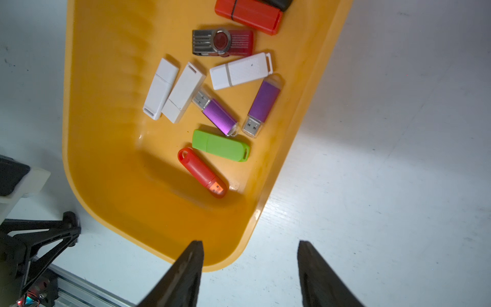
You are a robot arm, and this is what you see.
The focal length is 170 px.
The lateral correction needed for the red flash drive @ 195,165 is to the left.
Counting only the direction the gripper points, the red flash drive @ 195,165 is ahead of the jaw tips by 9.2 centimeters.
